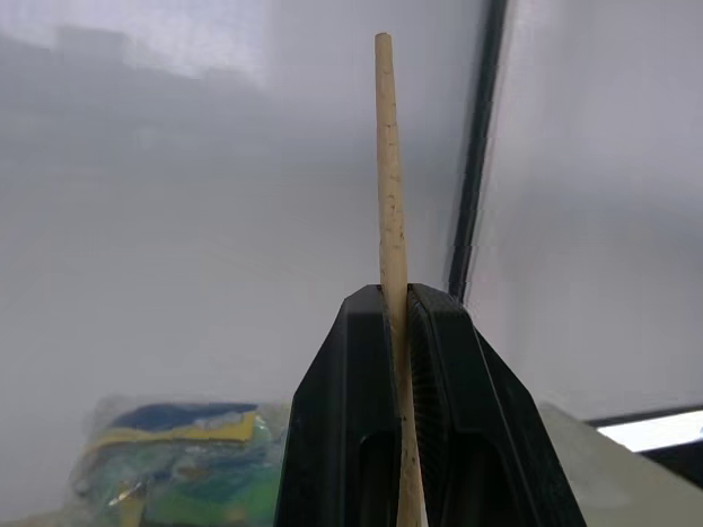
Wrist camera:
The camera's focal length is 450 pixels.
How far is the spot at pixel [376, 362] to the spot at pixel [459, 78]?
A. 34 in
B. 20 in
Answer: A
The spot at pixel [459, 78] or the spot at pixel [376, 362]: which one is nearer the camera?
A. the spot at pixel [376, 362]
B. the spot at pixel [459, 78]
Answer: A
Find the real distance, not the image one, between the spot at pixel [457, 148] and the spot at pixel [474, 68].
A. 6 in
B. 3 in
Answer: A
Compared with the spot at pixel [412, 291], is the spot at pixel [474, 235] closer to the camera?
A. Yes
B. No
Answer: B
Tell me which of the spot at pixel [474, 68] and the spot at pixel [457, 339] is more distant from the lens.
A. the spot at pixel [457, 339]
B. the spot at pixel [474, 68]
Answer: B
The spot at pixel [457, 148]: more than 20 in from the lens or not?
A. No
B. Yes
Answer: B
